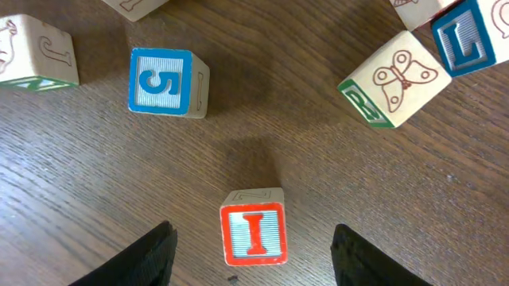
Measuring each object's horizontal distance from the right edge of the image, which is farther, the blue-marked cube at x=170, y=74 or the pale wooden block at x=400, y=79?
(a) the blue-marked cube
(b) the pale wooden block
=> a
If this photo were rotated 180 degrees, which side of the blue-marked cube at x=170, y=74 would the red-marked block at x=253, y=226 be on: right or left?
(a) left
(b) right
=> a
